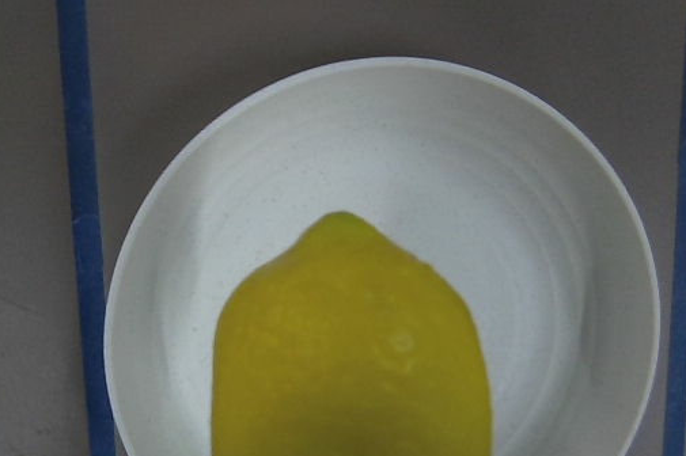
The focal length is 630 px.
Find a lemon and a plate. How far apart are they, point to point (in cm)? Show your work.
Lemon: at (352, 413), depth ≈ 11.4 cm
Plate: at (533, 204), depth ≈ 23.9 cm
Offset across the image ≈ 9.5 cm
Depth offset = 23.9 − 11.4 = 12.5 cm
Straight-line distance = √(offset across the image² + depth offset²) = √(9.5² + 12.5²) = 15.7 cm
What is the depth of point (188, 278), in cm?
23.3
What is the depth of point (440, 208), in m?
0.240
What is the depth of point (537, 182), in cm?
23.6
